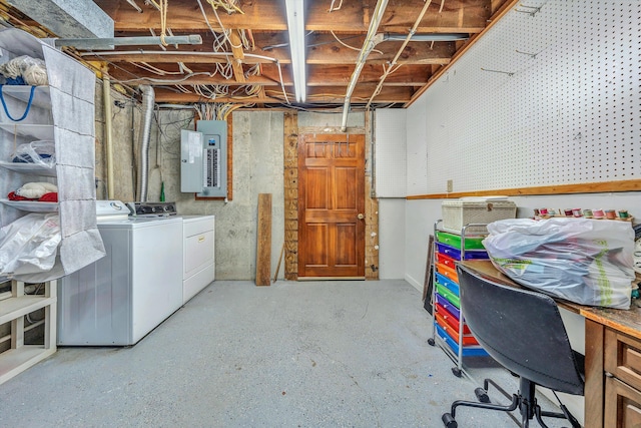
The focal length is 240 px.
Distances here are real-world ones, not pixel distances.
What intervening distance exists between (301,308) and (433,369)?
1.43 meters

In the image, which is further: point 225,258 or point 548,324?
point 225,258

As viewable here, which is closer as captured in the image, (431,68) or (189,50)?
(189,50)

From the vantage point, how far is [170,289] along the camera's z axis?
249 cm

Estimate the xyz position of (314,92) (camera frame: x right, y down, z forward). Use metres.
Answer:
(-0.08, -1.71, 3.40)

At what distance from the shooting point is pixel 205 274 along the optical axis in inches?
131

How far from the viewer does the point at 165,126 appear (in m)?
3.65

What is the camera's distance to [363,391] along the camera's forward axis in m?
1.53

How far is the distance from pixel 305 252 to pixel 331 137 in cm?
182

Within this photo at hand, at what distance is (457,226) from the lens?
184 centimetres

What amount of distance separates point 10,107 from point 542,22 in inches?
141

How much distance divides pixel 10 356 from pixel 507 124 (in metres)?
4.10

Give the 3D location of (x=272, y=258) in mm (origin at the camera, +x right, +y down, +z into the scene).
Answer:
(-743, 688, 3758)

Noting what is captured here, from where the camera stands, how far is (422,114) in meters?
3.26

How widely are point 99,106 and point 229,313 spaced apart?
2.83 m

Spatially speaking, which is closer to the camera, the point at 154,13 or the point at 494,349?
the point at 494,349

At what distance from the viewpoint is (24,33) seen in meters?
1.57

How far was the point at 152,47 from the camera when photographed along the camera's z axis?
2.39 meters

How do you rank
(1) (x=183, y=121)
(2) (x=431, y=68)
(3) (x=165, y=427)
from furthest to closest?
(1) (x=183, y=121)
(2) (x=431, y=68)
(3) (x=165, y=427)

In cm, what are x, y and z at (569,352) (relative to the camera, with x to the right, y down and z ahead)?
(87, 48, 84)

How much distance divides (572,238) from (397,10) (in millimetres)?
2120

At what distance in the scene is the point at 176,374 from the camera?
1.68 metres

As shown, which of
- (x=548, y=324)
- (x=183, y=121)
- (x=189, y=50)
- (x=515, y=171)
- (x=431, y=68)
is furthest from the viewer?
(x=183, y=121)
